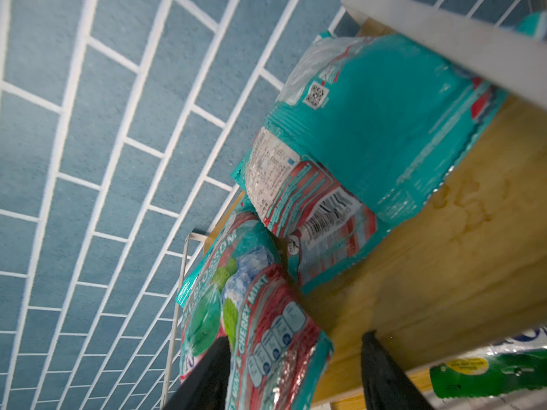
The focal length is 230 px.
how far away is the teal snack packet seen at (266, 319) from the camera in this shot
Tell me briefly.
The teal snack packet seen at (266, 319) is at a depth of 109 mm.
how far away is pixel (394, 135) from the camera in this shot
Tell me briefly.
Pixel (394, 135) is at a depth of 93 mm.
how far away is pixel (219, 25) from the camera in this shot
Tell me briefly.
Pixel (219, 25) is at a depth of 208 mm.
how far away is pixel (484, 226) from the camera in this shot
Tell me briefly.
Pixel (484, 226) is at a depth of 73 mm.
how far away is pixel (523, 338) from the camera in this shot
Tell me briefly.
Pixel (523, 338) is at a depth of 149 mm.
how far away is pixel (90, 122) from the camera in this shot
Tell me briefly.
Pixel (90, 122) is at a depth of 231 mm.
